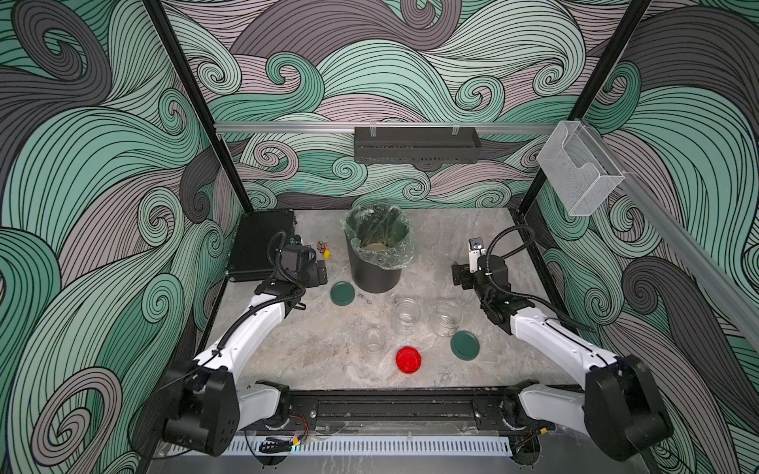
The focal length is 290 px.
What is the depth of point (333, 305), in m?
0.956
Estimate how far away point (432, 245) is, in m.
1.124
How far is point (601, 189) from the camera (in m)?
0.768
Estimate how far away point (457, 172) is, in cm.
114.6
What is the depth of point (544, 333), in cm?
53.2
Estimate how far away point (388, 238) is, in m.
1.010
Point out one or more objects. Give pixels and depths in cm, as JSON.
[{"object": "black trash bin", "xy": [371, 277], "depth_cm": 95.3}, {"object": "clear plastic bin liner", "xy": [381, 235], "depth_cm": 100.9}]
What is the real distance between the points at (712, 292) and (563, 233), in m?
0.490
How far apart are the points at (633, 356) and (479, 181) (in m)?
0.844
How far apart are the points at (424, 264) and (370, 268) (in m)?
0.312
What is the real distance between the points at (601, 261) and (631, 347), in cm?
24.0
